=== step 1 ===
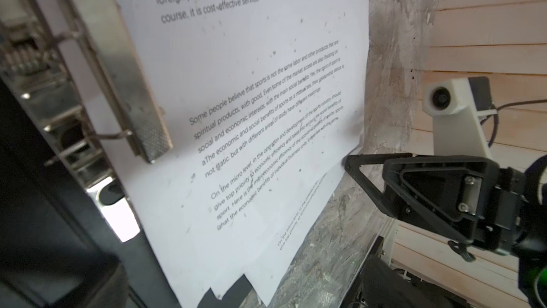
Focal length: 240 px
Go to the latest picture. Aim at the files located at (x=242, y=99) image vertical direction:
up
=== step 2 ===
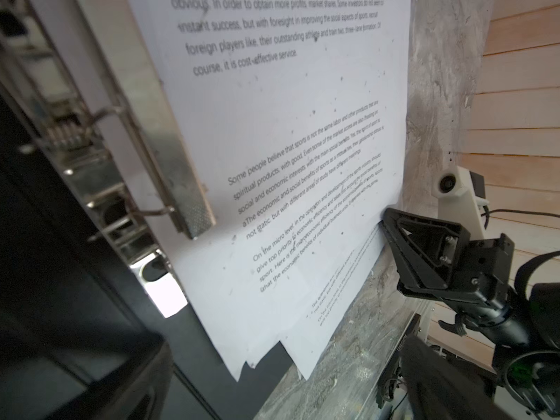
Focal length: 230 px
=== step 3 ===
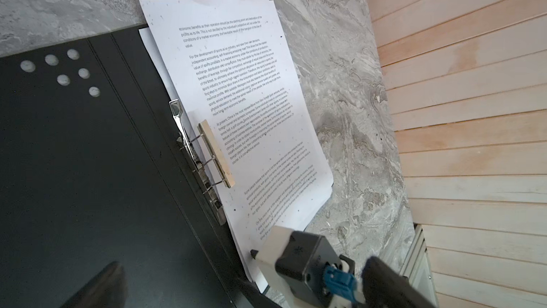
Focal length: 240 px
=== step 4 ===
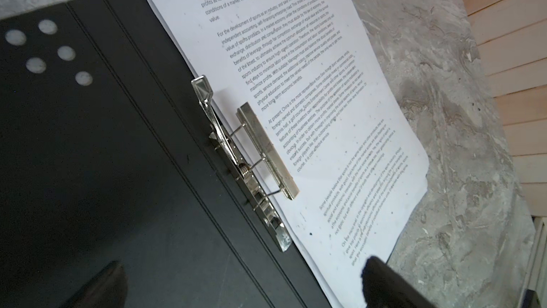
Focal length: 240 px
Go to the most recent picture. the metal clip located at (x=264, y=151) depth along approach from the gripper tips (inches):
3
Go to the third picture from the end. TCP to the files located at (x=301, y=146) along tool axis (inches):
3
